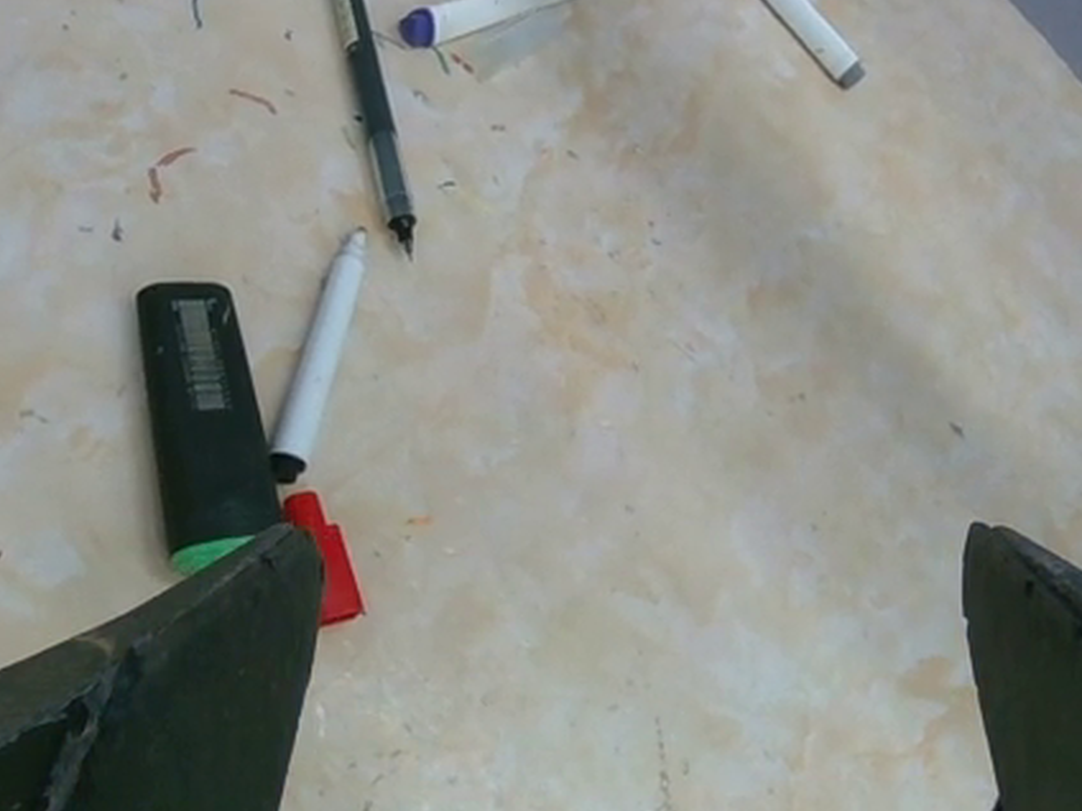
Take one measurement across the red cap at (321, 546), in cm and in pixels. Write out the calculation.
Physical size ≈ 3.3 cm
Edges: (304, 493), (344, 617)
Size in pixels = √((344 − 304)² + (617 − 493)²) = 130 px
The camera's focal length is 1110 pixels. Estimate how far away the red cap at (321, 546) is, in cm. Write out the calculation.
Depth = focal length × physical size ÷ size in pixels = 1110 × 3.3 ÷ 130 = 28.2 cm
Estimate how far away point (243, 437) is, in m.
0.274
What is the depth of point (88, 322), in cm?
28.1
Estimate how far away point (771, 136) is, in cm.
45.3
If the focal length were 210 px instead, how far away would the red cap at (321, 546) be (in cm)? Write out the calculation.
Depth = focal length × physical size ÷ size in pixels = 210 × 3.3 ÷ 130 = 5.3 cm
